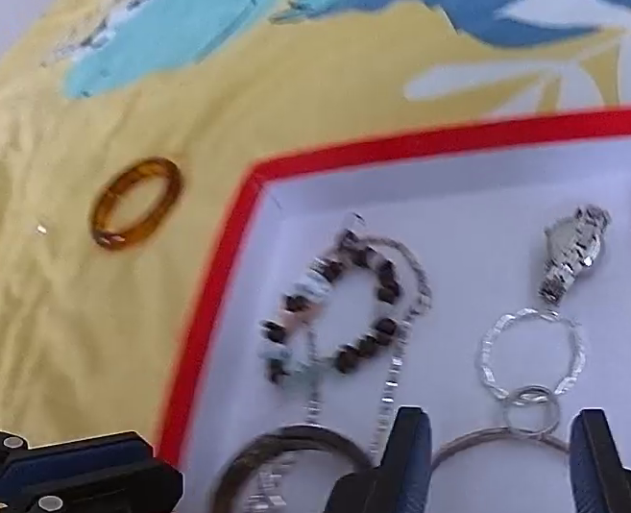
### Estimate how far from the lens the spot at pixel column 254, row 232 is. (in cm) Digits only.
29.2

### I'd like the distance from the camera to the spot at pixel column 400, row 503. (in cm) Digits only.
8.8

### What's the depth to the spot at pixel column 55, row 162 in cm? Digits only.
52.4

### From this vantage point, how far off is the spot at pixel column 464, row 425 in cm? Digits only.
20.4

### What is the direct line distance between the spot at pixel column 443, row 28 and the spot at pixel column 254, row 232 in cm? Digits only.
18.4

### Give me the depth of the spot at pixel column 534, row 270. (in cm) Digits only.
22.8

### If I'm looking through this camera, how far away is the spot at pixel column 106, row 456 in cm? Digits only.
17.5

